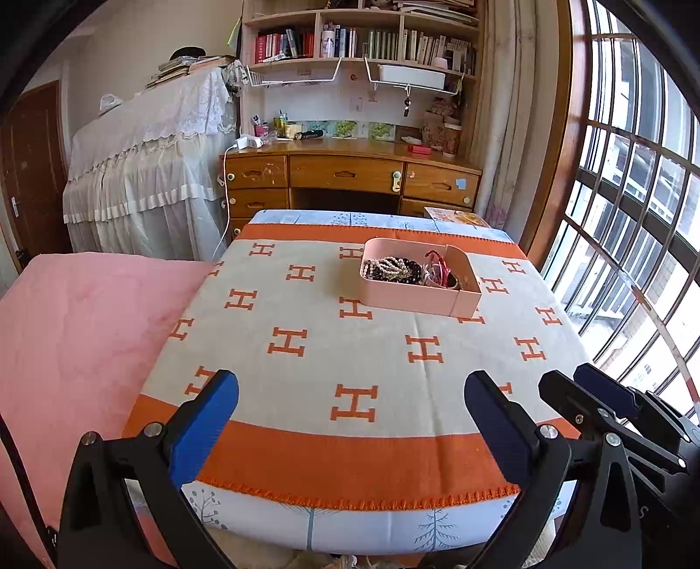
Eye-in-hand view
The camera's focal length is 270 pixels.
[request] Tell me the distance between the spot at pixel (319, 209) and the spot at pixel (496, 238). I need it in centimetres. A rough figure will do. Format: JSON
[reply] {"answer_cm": 97}
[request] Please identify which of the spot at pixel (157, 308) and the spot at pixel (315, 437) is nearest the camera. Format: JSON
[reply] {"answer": "spot at pixel (315, 437)"}
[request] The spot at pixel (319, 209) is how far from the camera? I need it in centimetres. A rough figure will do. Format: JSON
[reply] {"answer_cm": 135}
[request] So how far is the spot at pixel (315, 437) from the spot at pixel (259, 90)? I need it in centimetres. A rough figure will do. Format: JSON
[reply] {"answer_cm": 167}
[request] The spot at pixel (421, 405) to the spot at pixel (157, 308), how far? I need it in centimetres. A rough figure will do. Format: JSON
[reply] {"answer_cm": 62}
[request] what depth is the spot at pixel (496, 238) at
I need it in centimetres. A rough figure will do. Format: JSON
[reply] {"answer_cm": 60}
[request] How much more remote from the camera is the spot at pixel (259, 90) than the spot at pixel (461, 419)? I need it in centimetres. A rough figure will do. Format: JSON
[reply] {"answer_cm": 89}
